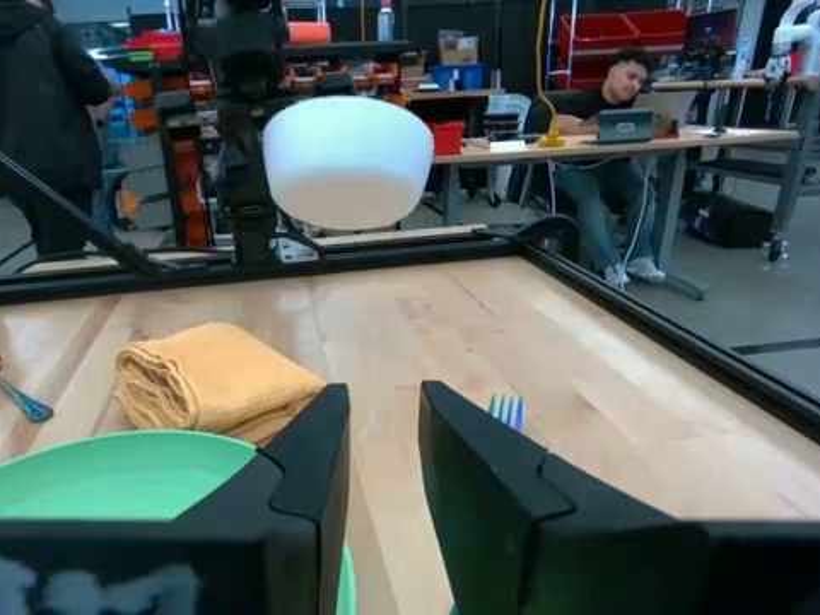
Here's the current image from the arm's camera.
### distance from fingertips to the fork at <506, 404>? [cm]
about 32.0 cm

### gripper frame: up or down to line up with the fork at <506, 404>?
down

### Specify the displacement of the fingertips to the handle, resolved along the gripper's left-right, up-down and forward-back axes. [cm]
25.3 cm left / 18.1 cm down / 29.4 cm forward

